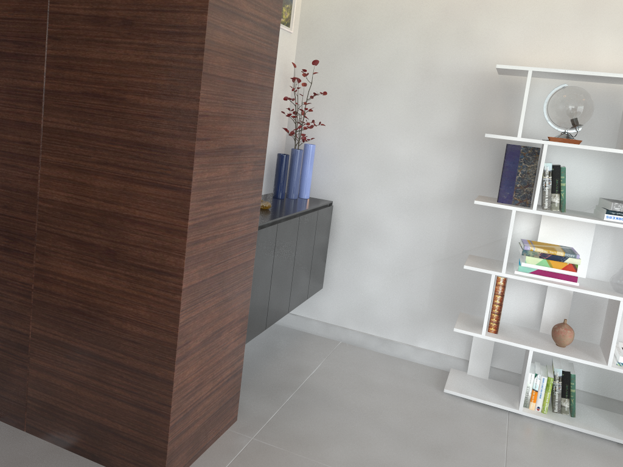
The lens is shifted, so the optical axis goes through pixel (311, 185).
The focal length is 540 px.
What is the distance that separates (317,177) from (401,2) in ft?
3.93

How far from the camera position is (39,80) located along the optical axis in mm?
2066

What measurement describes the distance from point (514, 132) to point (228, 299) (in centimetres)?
188

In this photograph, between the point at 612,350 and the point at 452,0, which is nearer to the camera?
the point at 612,350

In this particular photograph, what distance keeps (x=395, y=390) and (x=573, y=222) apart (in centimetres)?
135

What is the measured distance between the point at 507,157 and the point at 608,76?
0.61 metres

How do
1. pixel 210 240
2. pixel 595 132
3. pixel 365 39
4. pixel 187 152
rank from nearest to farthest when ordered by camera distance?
1. pixel 187 152
2. pixel 210 240
3. pixel 595 132
4. pixel 365 39

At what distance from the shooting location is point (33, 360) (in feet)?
7.19

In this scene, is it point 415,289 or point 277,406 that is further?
point 415,289

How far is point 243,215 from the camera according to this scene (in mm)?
2243

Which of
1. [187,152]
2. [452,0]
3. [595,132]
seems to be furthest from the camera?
[452,0]

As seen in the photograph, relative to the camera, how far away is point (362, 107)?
3.37 metres

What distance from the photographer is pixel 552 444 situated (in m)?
2.63

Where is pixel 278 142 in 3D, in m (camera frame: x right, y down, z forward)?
(-0.21, -0.28, 3.49)

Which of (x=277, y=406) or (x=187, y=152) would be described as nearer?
(x=187, y=152)

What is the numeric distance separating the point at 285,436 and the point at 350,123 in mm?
1849

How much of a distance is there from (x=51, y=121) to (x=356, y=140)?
1.85 m

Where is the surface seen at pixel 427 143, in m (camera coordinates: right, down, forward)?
(0.70, -0.26, 3.24)

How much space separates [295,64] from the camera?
351 centimetres

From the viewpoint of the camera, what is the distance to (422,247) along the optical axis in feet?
10.8

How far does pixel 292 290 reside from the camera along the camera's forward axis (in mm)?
3028

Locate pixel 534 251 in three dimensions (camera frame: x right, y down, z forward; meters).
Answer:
(1.17, 0.35, 2.82)

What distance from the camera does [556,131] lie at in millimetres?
2975
